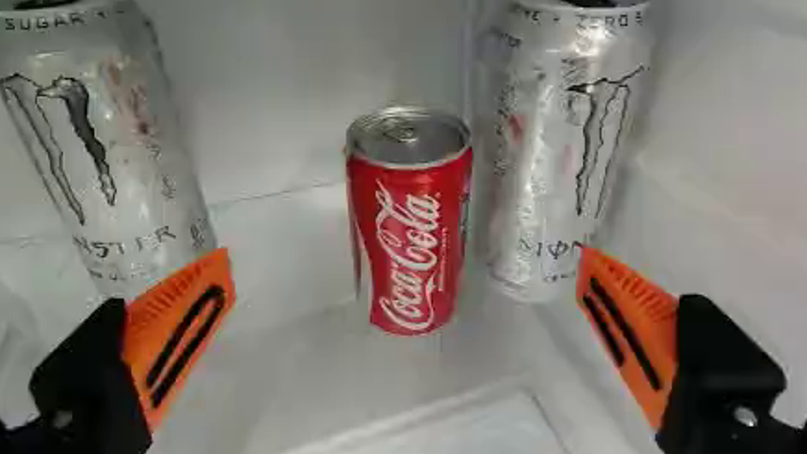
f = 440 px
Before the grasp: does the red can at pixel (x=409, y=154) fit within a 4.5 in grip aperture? yes
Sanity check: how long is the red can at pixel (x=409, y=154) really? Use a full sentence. The estimate for the length of the red can at pixel (x=409, y=154) is 4.4 in.
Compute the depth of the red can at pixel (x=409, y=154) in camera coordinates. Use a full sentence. The z-distance from the camera to the red can at pixel (x=409, y=154) is 7.1 in.
